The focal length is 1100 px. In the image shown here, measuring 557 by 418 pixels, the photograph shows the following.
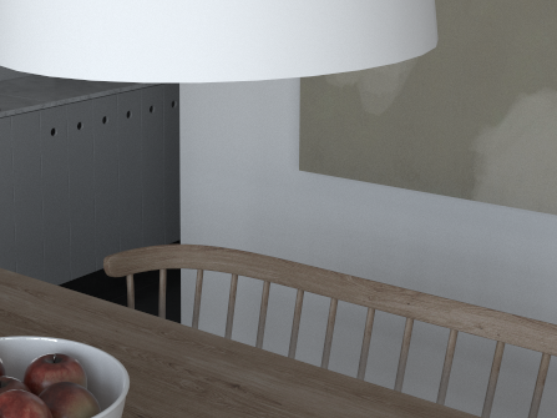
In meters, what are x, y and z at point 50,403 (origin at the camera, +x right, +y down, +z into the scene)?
(-0.29, 0.25, 1.42)

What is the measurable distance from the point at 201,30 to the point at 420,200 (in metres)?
2.11

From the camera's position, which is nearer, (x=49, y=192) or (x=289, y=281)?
(x=289, y=281)

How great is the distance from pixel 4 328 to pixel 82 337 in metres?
0.16

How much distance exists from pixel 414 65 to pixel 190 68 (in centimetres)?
197

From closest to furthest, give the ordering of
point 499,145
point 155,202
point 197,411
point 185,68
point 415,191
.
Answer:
point 185,68 → point 197,411 → point 499,145 → point 415,191 → point 155,202

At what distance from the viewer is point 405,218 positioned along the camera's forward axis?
3.00 m

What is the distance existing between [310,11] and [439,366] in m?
2.24

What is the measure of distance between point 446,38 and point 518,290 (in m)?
0.64

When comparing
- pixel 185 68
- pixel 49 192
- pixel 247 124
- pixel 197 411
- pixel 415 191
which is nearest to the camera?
pixel 185 68

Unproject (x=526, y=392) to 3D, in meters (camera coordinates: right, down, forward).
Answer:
(0.60, 0.44, 2.92)

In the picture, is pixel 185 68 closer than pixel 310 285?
Yes

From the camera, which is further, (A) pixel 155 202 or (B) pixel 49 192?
(A) pixel 155 202

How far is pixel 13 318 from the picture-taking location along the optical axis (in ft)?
6.88

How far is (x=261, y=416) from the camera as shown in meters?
1.76

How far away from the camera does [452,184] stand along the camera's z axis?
283cm

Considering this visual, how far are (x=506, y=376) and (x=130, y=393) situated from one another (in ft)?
4.55

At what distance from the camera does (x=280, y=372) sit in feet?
6.29

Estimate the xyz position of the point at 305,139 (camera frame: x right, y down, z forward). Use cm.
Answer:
(7, -19, 304)

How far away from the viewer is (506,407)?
117 inches

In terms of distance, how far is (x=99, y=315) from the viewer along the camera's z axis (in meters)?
2.13

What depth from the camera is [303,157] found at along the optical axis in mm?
3062

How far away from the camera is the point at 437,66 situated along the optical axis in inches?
109
